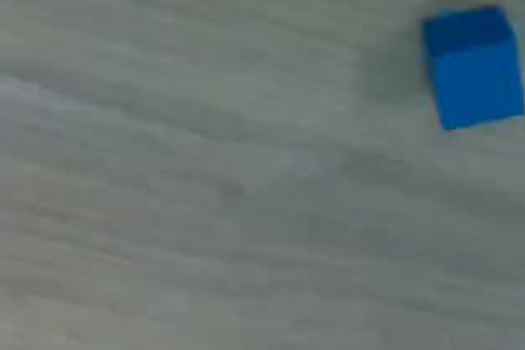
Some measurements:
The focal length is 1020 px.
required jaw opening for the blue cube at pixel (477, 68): 2.6 centimeters
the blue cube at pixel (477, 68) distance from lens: 29.4 centimeters
